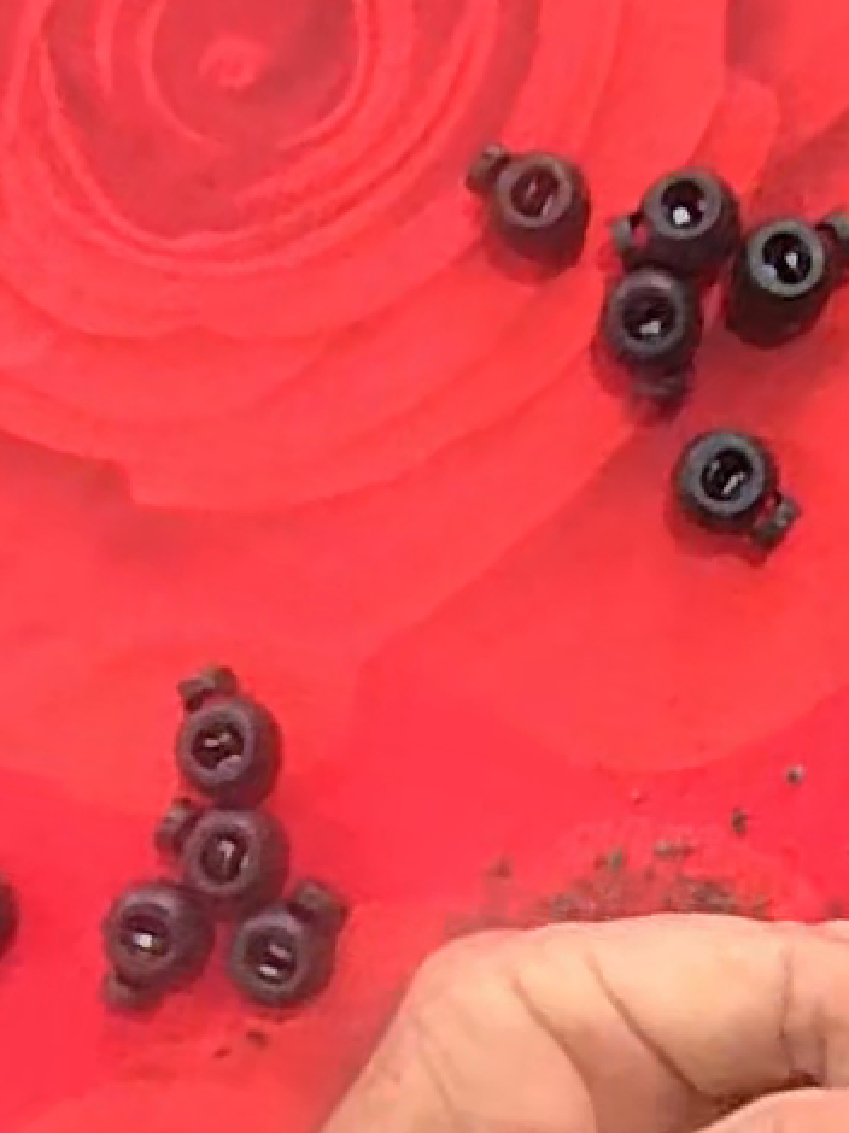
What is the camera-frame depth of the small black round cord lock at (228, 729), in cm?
23.8
